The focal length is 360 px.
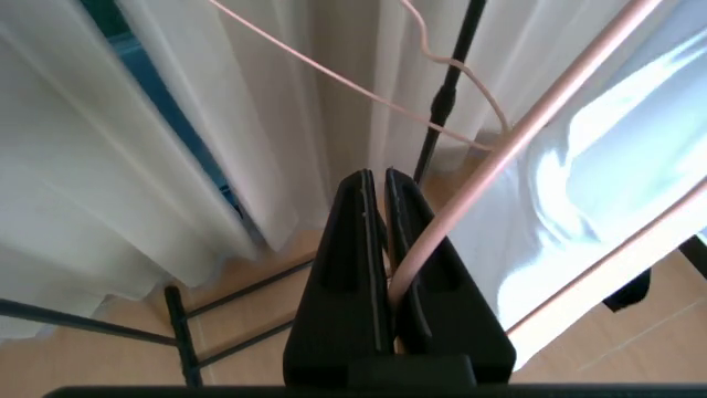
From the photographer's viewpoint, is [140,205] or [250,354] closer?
[140,205]

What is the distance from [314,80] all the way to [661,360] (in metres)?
1.38

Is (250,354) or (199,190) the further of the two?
(250,354)

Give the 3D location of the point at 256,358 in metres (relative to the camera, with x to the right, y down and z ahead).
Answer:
(-0.302, 0.511, 1.151)

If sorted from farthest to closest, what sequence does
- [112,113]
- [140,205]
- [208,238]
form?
1. [208,238]
2. [140,205]
3. [112,113]

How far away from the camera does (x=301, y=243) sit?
4.420 ft

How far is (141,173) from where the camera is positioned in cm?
74.4

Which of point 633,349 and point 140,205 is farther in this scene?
point 633,349

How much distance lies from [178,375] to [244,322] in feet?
0.85

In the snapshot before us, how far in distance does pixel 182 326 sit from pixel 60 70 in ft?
3.04

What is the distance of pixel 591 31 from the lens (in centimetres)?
85.1

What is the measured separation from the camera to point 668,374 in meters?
1.12

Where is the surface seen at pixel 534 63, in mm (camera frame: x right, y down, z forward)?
(458, -341, 887)

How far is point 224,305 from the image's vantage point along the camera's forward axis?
1235 mm

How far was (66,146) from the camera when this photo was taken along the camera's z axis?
23.55 inches

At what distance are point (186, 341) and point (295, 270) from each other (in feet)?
1.37

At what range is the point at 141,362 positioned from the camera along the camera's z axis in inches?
46.35

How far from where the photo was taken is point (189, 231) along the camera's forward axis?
1.02 meters

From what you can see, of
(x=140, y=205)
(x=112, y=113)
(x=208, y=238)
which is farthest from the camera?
(x=208, y=238)

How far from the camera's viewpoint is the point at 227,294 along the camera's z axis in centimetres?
124.8

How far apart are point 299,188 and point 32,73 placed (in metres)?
0.67

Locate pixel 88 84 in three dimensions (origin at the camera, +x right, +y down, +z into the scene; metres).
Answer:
(-0.393, -0.175, 0.534)

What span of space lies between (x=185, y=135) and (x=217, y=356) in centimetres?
77.6
